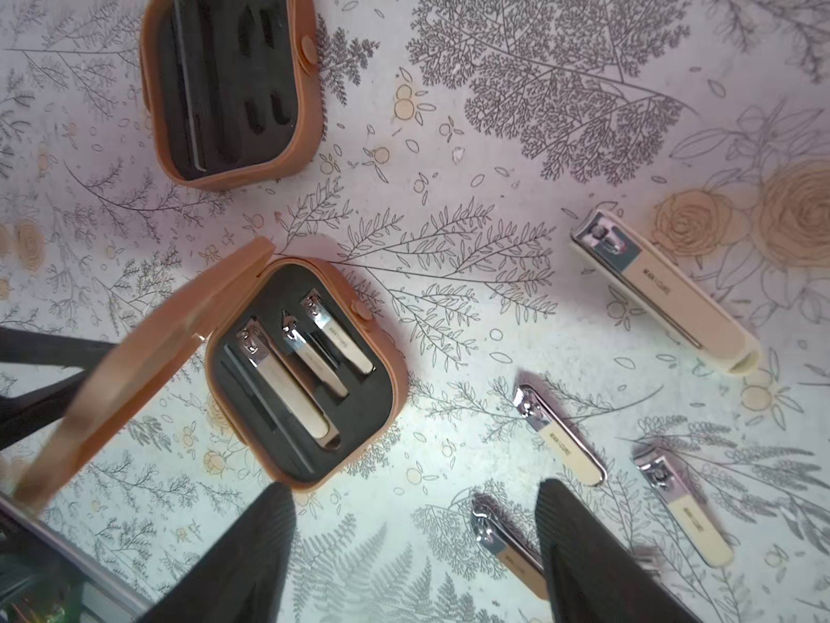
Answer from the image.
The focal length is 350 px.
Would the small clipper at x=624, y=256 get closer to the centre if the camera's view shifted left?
No
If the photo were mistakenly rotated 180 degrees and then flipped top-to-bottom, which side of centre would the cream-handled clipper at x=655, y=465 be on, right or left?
Left
